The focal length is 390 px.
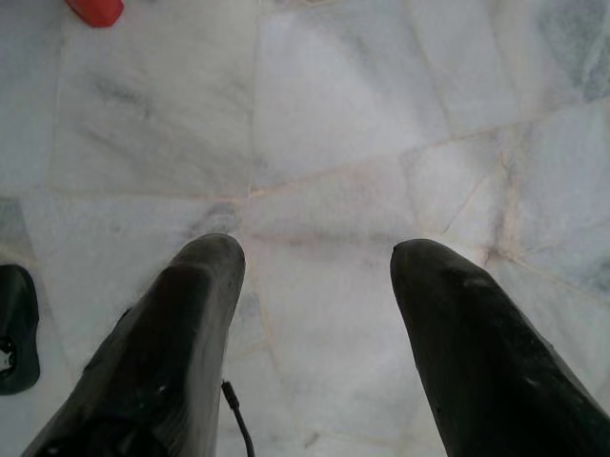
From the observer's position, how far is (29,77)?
0.620m

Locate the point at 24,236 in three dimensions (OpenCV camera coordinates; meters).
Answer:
(-0.453, 0.016, 0.618)

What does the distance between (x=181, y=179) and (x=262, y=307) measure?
0.257 meters

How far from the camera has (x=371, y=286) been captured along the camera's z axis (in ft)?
2.238

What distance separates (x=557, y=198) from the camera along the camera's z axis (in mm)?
725

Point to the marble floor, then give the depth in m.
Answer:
(334,114), 0.675 m

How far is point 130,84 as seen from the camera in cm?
63.6

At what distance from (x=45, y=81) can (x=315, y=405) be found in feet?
2.331

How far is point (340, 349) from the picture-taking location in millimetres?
678

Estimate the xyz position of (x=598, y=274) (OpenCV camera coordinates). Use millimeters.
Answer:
(568, 93, 735)

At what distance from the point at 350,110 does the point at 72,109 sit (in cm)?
46.5

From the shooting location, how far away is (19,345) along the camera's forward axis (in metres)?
0.578

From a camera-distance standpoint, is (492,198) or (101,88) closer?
(101,88)

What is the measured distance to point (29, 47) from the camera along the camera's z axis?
62.0 cm

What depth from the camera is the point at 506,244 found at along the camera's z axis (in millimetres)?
714

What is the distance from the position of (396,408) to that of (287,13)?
0.732 meters

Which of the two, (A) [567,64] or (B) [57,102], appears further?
(A) [567,64]
